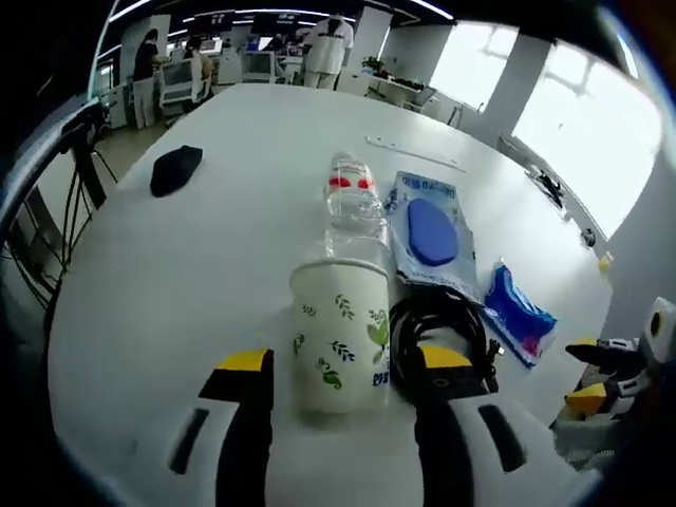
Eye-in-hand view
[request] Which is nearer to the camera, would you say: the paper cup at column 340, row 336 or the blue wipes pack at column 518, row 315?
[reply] the paper cup
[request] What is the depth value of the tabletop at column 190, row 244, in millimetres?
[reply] 178 millimetres
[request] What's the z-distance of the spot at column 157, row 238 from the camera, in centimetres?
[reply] 17.0 centimetres
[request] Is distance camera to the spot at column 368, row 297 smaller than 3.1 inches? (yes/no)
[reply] no
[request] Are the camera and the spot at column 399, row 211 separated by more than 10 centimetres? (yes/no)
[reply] yes
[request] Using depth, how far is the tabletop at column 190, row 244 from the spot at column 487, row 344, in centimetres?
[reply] 32.1 centimetres
